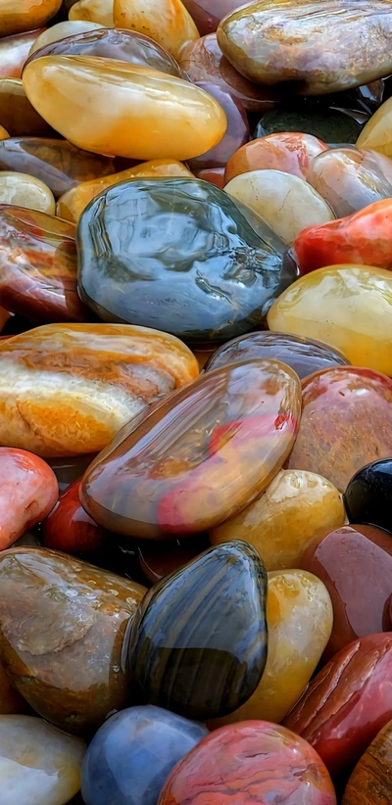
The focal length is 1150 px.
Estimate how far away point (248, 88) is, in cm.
32.1
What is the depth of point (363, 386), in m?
0.230
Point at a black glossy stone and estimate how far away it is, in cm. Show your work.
Position in the image: (179, 259)
Edge pixels: (77, 235), (289, 284)
Apparent size = sqrt((289 - 77)**2 + (284 - 235)**2) = 218 px
True size ~ 4.8 cm
Depth = focal length * true size / apparent size = 1150 * 4.8 / 218 = 25.3 cm
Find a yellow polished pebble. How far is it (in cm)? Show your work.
Position in the image: (123, 107)
Edge pixels: (24, 81), (223, 132)
Apparent size = sqrt((223 - 24)**2 + (132 - 81)**2) = 205 px
True size ~ 5.1 cm
Depth = focal length * true size / apparent size = 1150 * 5.1 / 205 = 28.6 cm
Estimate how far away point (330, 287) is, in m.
0.250
